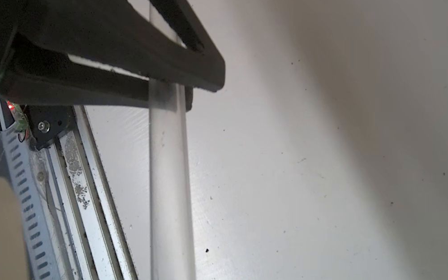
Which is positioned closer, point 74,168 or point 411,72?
point 411,72

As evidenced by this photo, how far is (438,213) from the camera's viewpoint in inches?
9.06

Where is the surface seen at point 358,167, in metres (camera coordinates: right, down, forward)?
(0.096, 0.021, 0.246)

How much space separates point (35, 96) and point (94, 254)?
8.84 inches

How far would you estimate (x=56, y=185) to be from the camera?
1.026 ft

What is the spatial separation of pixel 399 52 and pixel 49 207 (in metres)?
0.35

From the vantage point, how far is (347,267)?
0.24m

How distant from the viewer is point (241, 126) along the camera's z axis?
0.893 feet

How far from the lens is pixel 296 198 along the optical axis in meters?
0.25

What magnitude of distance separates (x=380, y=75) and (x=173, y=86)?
0.606 ft

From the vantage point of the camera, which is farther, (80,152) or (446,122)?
(80,152)

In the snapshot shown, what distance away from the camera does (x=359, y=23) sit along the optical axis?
264mm

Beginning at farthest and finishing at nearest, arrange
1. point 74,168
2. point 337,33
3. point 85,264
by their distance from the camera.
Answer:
point 74,168 → point 85,264 → point 337,33

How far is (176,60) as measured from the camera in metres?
0.11

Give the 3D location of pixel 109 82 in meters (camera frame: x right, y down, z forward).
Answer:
(-0.050, -0.023, 0.126)

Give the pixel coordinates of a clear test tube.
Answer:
(169, 200)

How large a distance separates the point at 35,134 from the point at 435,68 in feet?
1.22

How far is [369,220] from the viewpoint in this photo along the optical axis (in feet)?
0.78
